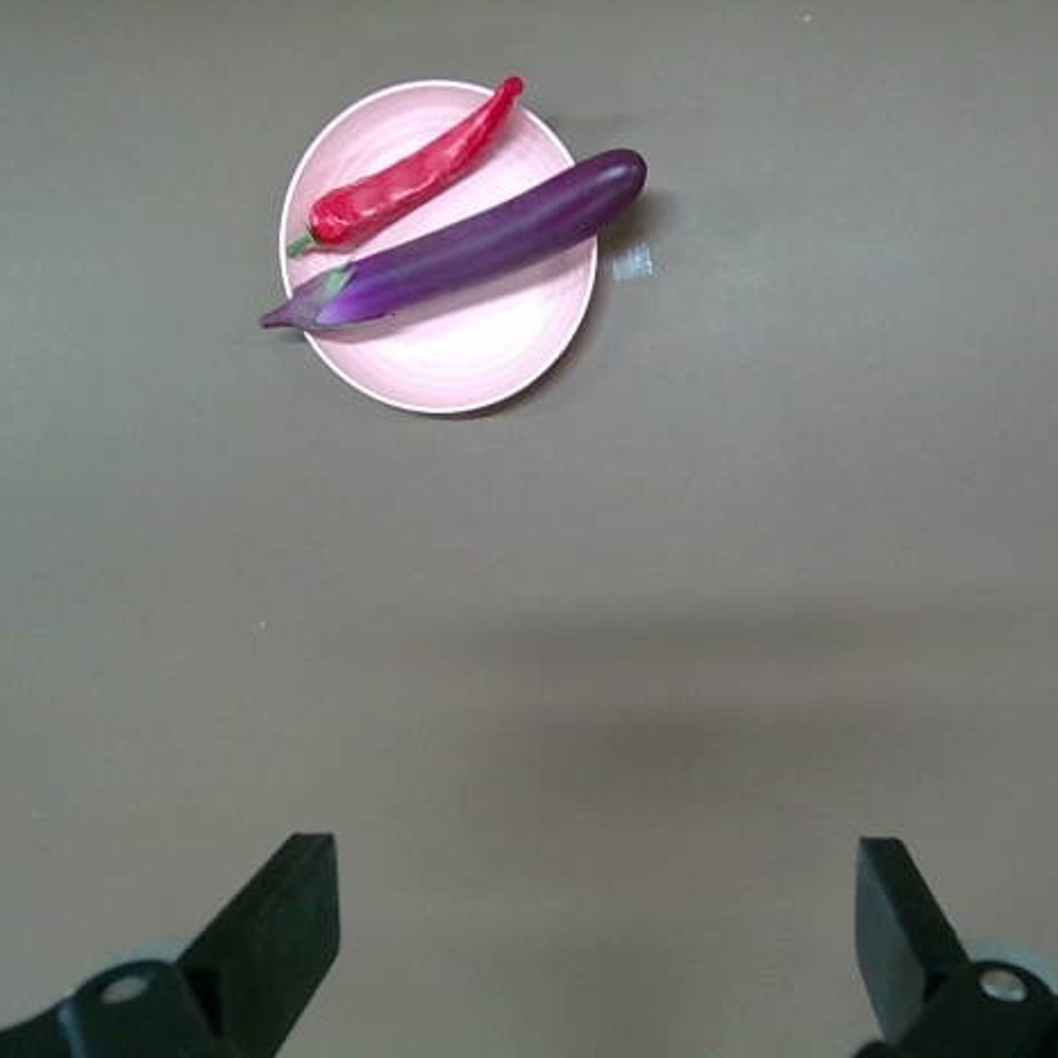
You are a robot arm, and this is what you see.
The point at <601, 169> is 2 inches above the work surface.
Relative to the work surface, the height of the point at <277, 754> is 0 inches.
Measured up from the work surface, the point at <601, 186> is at 2 inches.
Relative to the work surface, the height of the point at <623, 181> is 2 inches.
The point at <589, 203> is 2 inches above the work surface.
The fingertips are 16 inches off the work surface.
